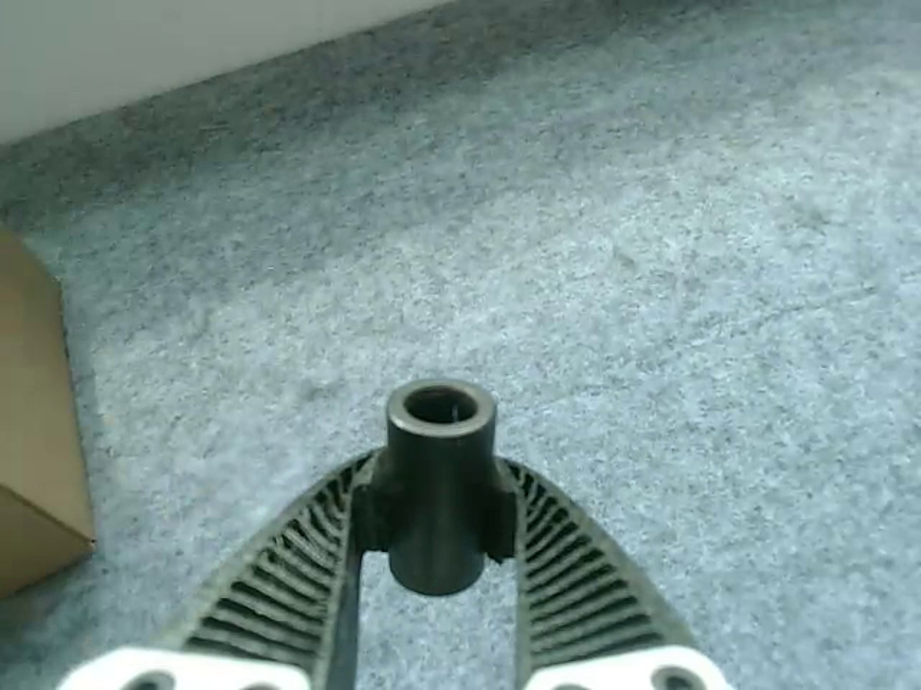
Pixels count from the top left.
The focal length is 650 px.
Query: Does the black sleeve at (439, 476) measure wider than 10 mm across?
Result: Yes
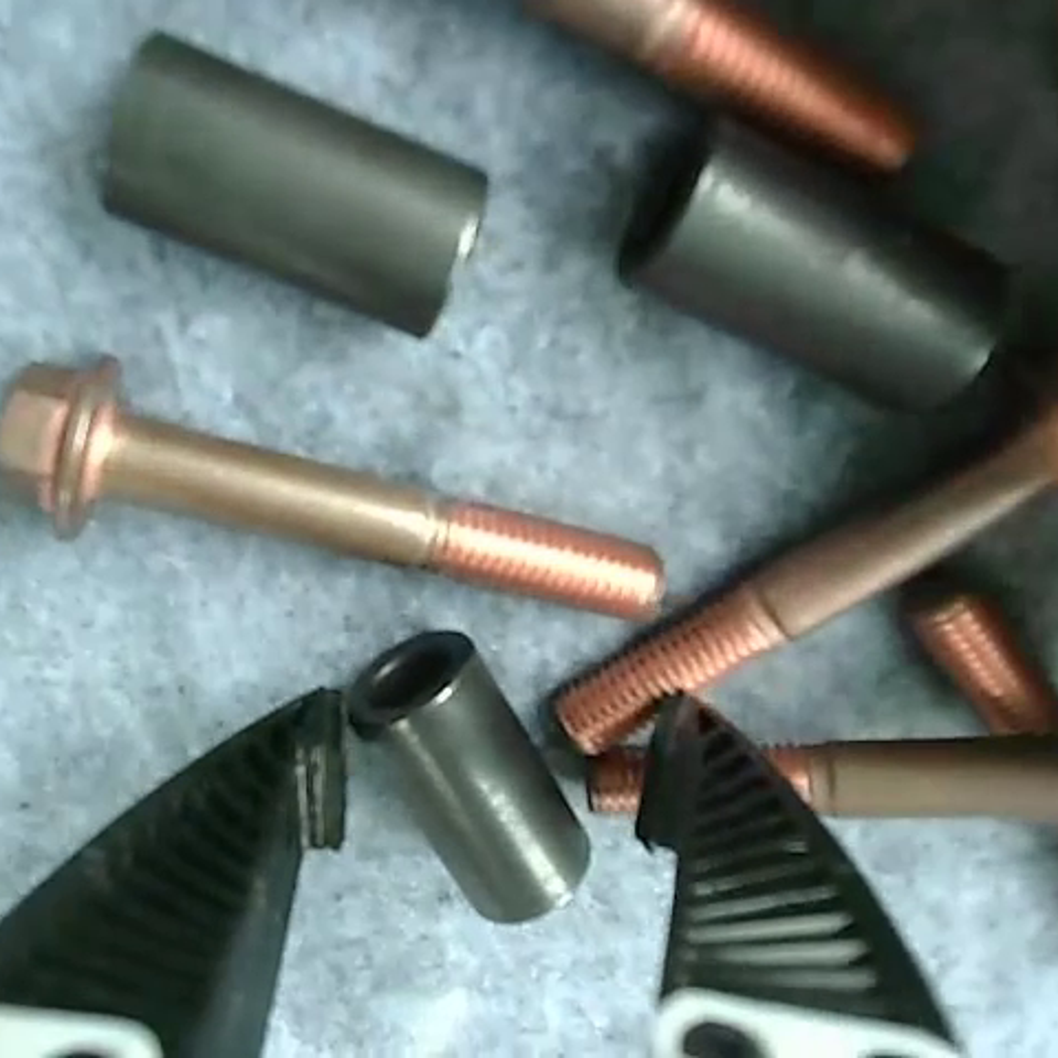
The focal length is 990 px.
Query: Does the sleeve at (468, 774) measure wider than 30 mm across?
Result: No
